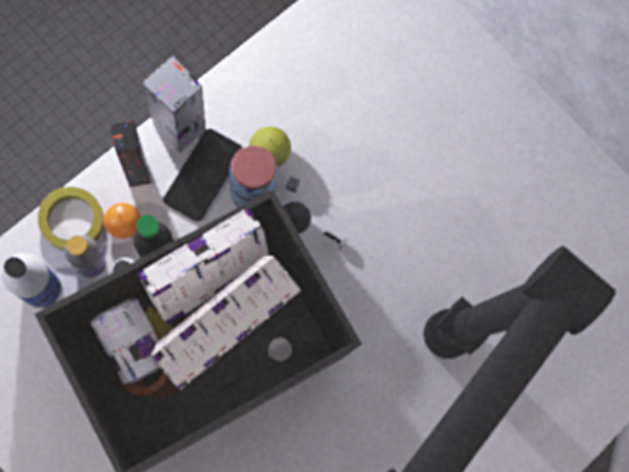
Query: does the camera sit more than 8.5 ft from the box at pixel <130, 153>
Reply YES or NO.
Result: NO.
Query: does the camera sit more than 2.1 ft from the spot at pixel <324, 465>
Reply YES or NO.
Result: YES.
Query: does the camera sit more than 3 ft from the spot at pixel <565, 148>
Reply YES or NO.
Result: YES.
